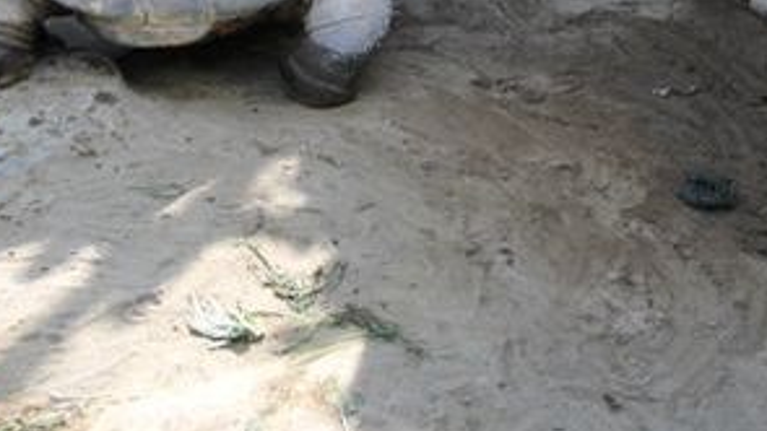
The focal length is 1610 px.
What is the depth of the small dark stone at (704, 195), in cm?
500.4
